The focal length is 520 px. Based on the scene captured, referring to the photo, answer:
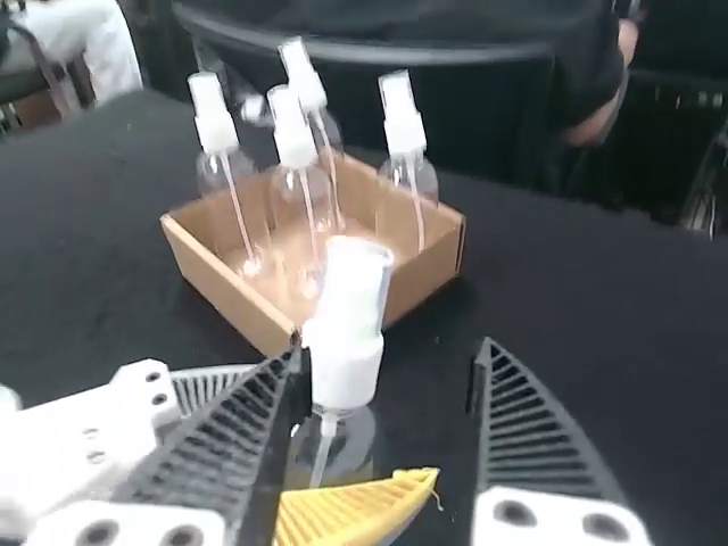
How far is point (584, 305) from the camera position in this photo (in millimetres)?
331

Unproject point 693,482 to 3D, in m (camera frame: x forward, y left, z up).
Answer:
(0.248, -0.162, -0.104)

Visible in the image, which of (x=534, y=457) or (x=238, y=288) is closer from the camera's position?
(x=534, y=457)

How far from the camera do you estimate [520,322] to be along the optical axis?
1.063ft

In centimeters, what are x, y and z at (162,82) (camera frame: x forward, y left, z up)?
(170.2, 64.0, 60.5)

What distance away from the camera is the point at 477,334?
320mm

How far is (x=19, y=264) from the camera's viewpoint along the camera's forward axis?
1.295 ft

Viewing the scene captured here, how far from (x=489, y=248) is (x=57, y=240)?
0.337 m

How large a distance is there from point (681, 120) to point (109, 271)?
4.238ft

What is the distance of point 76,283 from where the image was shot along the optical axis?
0.375m

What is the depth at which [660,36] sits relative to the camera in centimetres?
117.9

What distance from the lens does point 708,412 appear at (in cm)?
27.4

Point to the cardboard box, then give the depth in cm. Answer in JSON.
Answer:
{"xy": [229, 286], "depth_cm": 30.5}

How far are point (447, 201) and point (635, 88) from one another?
105.9cm

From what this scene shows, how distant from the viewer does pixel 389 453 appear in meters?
0.269

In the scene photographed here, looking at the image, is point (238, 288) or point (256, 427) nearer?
point (256, 427)

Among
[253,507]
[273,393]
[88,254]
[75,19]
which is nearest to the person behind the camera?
[253,507]

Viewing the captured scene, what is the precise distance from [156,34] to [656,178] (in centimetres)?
150.5
